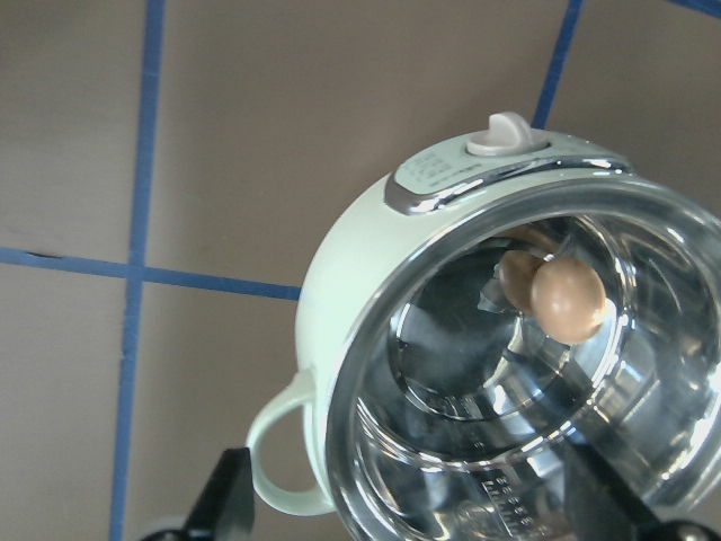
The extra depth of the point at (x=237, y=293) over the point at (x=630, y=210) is 0.117 m.
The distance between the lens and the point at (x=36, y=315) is 0.326 m.
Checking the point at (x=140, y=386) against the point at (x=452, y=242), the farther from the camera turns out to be the point at (x=140, y=386).
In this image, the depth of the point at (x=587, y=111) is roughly 0.343 m.
